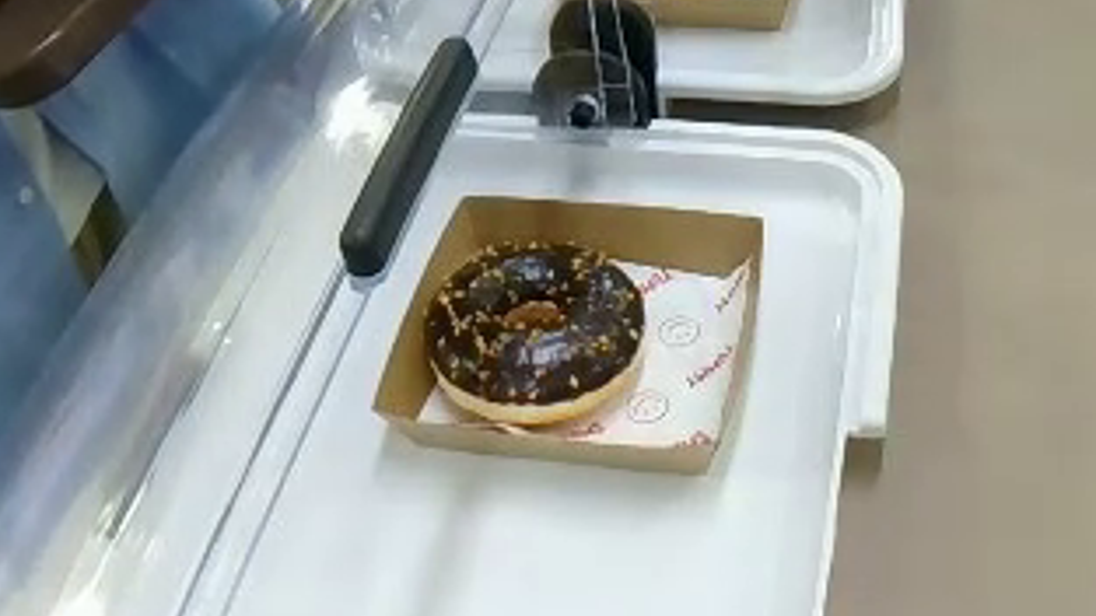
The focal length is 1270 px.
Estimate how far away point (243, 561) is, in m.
0.47
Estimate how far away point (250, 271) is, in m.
0.60
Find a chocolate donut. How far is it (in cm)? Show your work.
Position in the image: (537, 320)
Opposite edges: (428, 334), (642, 334)
Span in the image = 642 - 428 = 214 px
Real span: about 9.3 cm
Depth = focal length * real span / span in the image = 1270 * 9.3 / 214 = 55.2 cm
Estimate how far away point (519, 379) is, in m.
0.52
